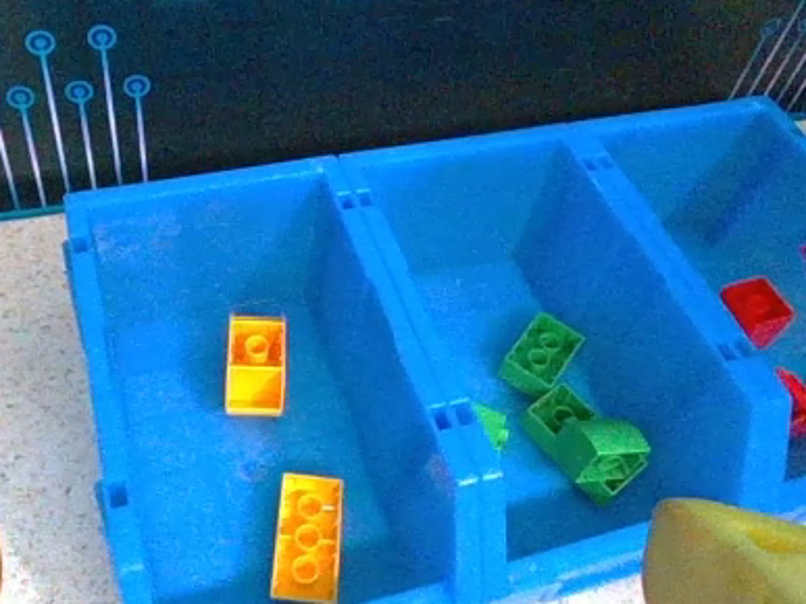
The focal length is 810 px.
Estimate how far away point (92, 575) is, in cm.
40.9
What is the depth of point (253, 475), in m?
0.448
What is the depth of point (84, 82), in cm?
52.1
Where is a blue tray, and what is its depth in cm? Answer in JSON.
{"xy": [396, 348], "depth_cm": 38.3}
